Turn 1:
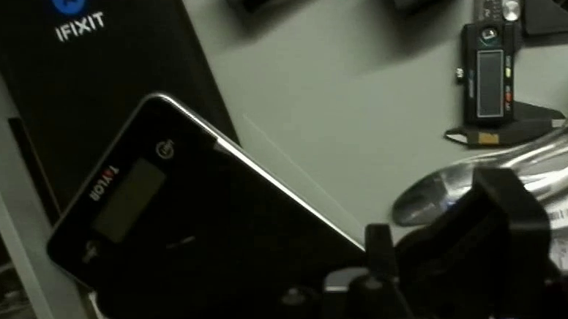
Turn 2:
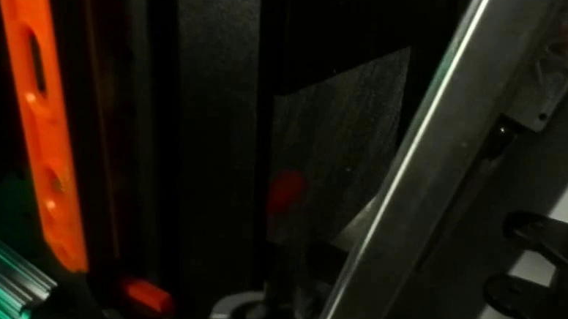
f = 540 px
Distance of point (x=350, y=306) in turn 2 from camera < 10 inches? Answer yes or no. Yes
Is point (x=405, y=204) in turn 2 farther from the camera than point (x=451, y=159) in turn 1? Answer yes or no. No
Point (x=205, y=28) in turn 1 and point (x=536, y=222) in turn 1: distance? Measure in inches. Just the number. 11.4
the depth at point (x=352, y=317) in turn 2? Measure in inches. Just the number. 7.9
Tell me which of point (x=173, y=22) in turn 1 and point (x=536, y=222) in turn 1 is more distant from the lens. point (x=173, y=22) in turn 1
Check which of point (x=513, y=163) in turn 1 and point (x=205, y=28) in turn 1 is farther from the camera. point (x=205, y=28) in turn 1
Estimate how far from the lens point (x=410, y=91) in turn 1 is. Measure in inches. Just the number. 13.7
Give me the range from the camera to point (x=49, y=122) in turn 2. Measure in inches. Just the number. 9.8
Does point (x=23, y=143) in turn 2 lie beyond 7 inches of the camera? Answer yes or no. Yes
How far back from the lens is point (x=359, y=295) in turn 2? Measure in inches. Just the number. 7.8
